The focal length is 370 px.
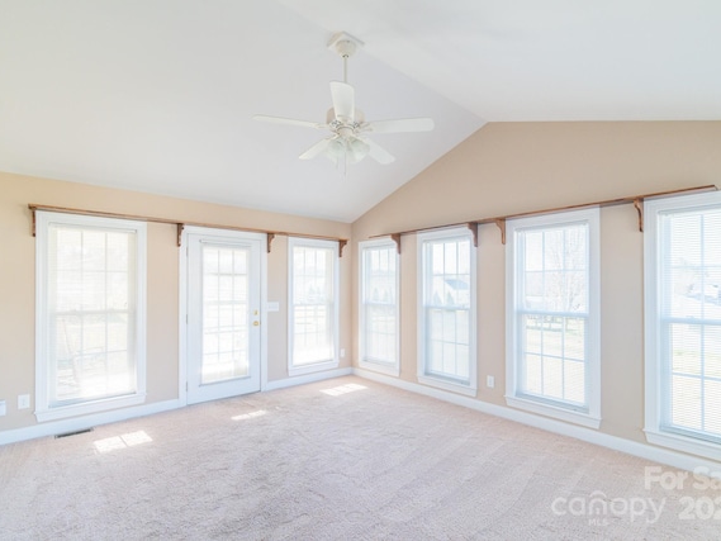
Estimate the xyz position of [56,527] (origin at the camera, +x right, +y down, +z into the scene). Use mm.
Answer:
(-1841, 1560, 2317)

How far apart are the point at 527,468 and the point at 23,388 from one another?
4566 millimetres

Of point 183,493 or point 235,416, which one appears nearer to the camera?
point 183,493

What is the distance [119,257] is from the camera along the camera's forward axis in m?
4.16

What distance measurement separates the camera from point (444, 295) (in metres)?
4.79

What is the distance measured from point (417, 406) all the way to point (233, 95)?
12.4ft

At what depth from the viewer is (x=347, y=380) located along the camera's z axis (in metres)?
5.66

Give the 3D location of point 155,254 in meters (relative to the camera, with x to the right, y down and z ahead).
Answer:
(-2.34, -0.19, 4.33)

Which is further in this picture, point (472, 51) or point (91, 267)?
point (91, 267)

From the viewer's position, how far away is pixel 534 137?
3.84 metres

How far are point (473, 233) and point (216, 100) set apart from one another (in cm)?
297

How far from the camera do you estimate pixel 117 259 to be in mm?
4142

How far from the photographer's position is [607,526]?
7.36ft

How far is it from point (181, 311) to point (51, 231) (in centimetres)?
146

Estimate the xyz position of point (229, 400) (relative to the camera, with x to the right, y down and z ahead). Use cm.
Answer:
(-163, 163, 472)

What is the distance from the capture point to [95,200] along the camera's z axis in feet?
13.0

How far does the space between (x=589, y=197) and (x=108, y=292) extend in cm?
498

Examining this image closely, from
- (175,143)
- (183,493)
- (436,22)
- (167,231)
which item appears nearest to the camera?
(436,22)

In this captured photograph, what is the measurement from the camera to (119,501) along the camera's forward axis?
2.58m

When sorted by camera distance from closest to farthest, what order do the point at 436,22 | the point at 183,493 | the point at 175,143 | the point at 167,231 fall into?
the point at 436,22
the point at 183,493
the point at 175,143
the point at 167,231

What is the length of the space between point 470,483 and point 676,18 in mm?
2996

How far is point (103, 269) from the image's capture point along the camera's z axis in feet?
13.3

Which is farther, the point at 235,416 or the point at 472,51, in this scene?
the point at 235,416
